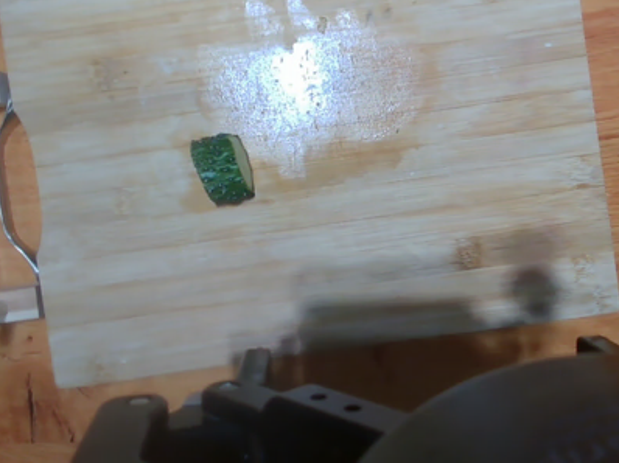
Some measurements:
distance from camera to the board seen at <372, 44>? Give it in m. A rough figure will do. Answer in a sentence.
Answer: Seen from the camera, the board seen at <372, 44> lies at a depth of 0.40 m.
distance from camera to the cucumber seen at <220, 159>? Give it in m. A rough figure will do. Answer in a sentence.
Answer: Seen from the camera, the cucumber seen at <220, 159> lies at a depth of 0.37 m.
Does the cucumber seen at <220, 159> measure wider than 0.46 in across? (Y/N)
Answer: Y.
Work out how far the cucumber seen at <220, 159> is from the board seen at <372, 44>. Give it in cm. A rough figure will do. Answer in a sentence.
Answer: The cucumber seen at <220, 159> and the board seen at <372, 44> are 11 cm apart.
